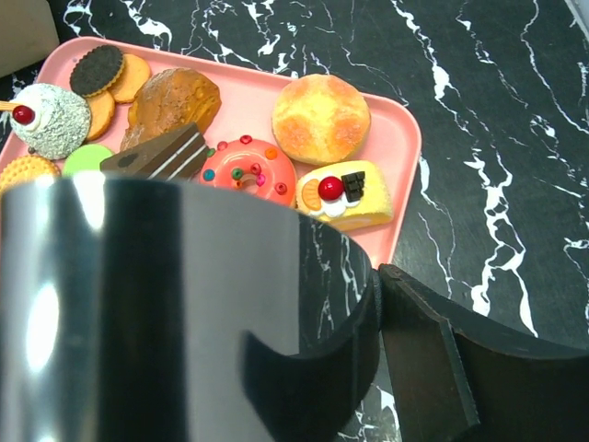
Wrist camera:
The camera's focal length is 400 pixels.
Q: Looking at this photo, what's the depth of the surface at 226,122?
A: around 30.5 cm
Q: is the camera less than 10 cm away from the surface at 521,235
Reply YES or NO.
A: NO
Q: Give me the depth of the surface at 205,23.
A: around 33.4 cm
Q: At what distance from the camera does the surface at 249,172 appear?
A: around 26.6 cm
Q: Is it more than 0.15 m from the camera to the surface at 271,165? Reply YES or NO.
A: YES
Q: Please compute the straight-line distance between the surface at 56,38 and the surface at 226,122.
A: around 16.6 cm
